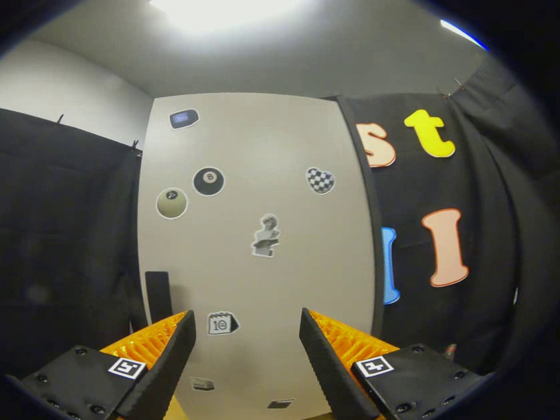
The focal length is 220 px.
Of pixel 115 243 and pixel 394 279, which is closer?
pixel 394 279

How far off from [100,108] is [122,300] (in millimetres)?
1630

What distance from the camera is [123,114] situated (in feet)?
4.505

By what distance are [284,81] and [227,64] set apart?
559mm

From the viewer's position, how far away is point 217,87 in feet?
6.034

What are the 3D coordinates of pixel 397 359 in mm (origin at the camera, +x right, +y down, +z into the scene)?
(55, 71, 62)

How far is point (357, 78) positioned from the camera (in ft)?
5.258

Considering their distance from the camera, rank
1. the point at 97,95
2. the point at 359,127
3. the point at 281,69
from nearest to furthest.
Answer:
1. the point at 359,127
2. the point at 97,95
3. the point at 281,69

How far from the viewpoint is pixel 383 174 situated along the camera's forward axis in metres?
0.689

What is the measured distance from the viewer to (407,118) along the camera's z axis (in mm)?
686

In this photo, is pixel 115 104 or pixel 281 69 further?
pixel 281 69

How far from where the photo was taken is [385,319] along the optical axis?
1.889 ft

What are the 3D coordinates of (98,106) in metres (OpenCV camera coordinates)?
(-1.361, -0.998, 1.084)

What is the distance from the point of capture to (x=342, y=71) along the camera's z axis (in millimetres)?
1547

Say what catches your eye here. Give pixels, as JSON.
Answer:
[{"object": "tall pale shoe cabinet", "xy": [255, 245]}, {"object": "dark vertical handle", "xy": [158, 295]}]

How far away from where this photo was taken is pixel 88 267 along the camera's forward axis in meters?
0.681

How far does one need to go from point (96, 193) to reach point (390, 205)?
1291 millimetres

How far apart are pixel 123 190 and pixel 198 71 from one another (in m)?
1.522
